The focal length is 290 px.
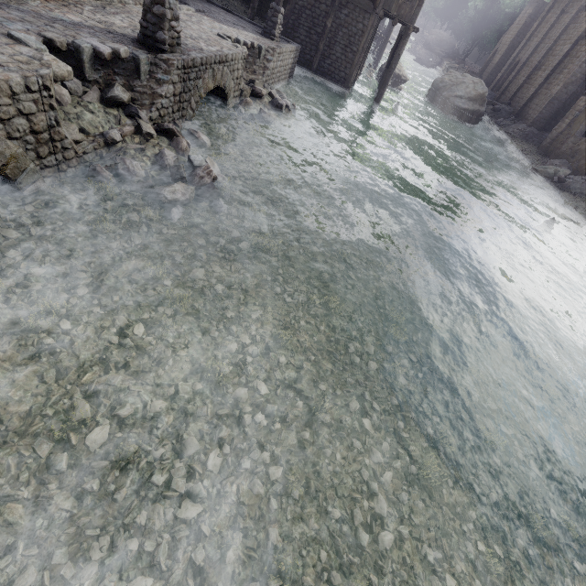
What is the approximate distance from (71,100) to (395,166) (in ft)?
43.6

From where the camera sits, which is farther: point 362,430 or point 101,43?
point 101,43

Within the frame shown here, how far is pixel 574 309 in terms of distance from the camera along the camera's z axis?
11047mm

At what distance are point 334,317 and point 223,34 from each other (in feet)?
40.1

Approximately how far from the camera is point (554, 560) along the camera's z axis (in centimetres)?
458

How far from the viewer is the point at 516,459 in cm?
557

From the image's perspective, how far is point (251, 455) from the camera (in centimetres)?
392

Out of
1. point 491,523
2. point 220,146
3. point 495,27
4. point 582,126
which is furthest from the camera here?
point 495,27

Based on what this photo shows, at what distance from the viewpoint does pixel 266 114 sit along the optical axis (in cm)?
1135

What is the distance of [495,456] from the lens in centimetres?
545

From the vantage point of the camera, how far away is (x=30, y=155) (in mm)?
4777

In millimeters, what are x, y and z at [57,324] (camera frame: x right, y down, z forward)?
(-3206, 430, 3984)

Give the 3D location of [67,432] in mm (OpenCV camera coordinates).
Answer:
(-2534, 1567, 3289)

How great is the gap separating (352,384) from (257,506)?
98.4 inches

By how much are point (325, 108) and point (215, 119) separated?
922 cm

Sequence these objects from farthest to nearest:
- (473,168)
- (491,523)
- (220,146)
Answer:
(473,168) → (220,146) → (491,523)

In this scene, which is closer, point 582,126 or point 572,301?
point 572,301

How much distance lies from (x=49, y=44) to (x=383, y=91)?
64.6ft

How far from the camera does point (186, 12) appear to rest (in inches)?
463

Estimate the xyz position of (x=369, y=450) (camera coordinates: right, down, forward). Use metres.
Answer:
(1.21, 2.50, 4.63)

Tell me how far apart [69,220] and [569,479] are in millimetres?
10514

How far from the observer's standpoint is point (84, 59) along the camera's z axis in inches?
236

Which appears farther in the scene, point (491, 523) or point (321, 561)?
point (491, 523)
